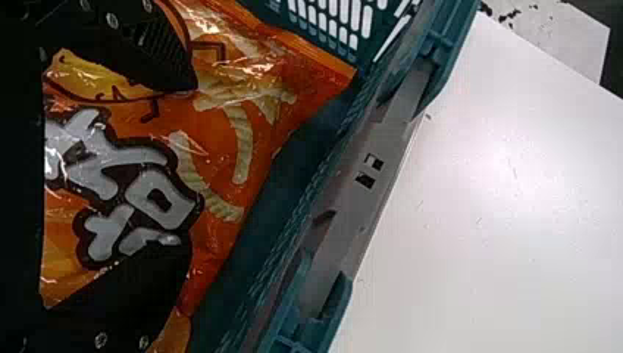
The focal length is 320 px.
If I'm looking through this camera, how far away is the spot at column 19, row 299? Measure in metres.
around 0.072 m

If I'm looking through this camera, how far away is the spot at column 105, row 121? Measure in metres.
around 0.164 m

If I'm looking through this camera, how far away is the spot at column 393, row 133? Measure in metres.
around 0.135 m

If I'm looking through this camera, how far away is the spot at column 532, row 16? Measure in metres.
around 1.437 m

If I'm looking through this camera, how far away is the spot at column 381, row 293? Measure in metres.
around 0.221 m

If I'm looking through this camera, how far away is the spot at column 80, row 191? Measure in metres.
around 0.153 m

